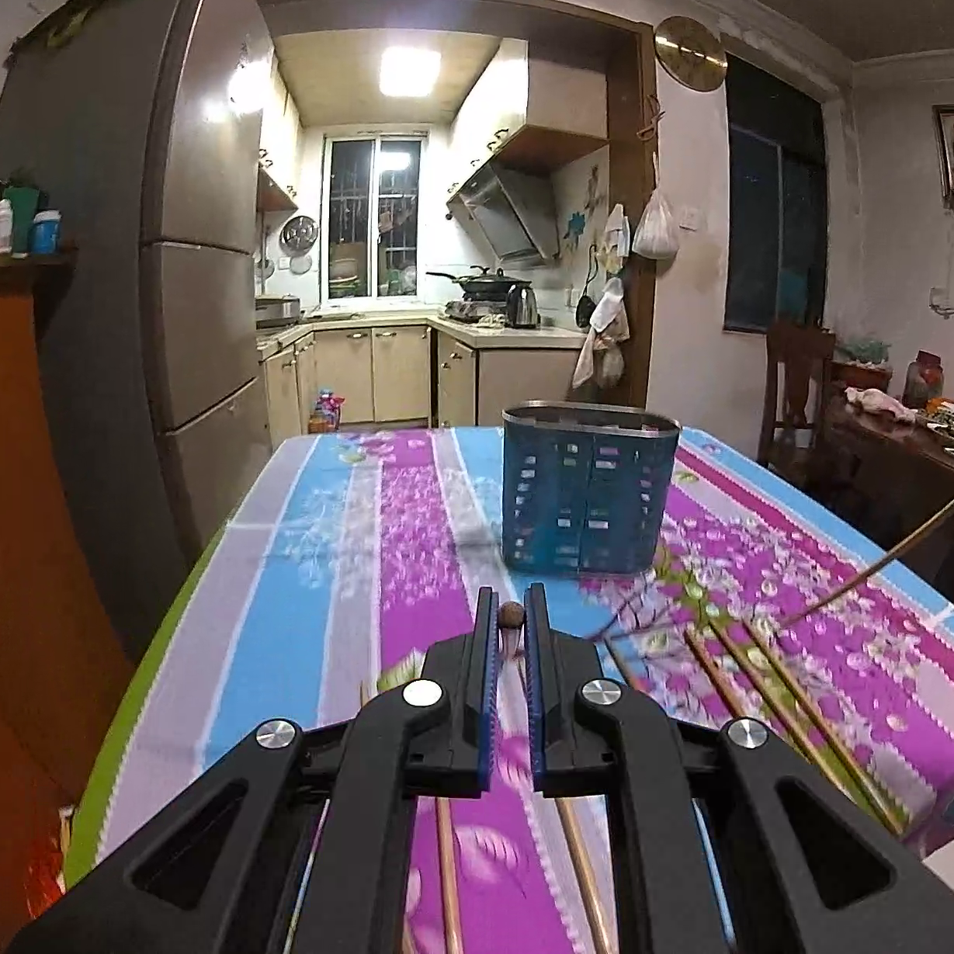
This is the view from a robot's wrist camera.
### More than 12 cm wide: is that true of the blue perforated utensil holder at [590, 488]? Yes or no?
yes

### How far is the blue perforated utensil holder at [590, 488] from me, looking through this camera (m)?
0.396

